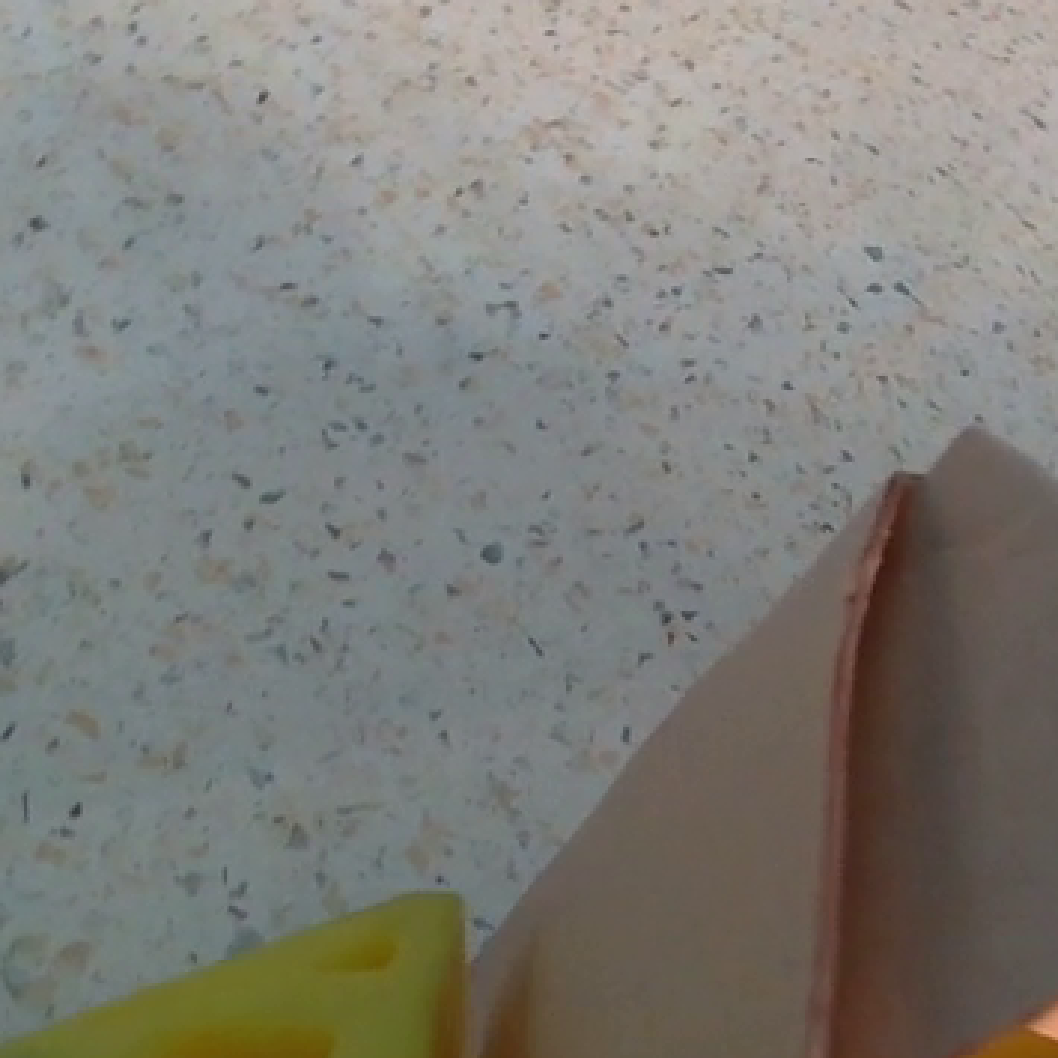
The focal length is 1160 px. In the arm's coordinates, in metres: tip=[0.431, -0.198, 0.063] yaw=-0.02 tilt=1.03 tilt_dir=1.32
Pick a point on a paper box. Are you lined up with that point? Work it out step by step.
Paper box: at (1017, 761)
Where the gripper would land if it went straight down: (534, 955)
Gap right in the image ≈ 0.013 m
Gap up in the image ≈ 0.004 m
Image right, in the arm's axes = (cos(yaw), sin(yaw)) = (cos(-0.02), sin(-0.02)) = (1.000, -0.020)
Image up, in the arm's axes = (-sin(yaw), cos(yaw)) = (0.020, 1.000)
Move = gap right × image right + gap up × image up = 0.013 × (1.000, -0.020) + 0.004 × (0.020, 1.000) = (0.013, 0.004) m
New position = tip + move = (0.431, -0.198) + (0.013, 0.004) = (0.444, -0.194) m
Distance to move = √(0.013² + 0.004²) = 0.014 m
Lined up (within 0.02 m)? 0.014 < 0.02, so yes
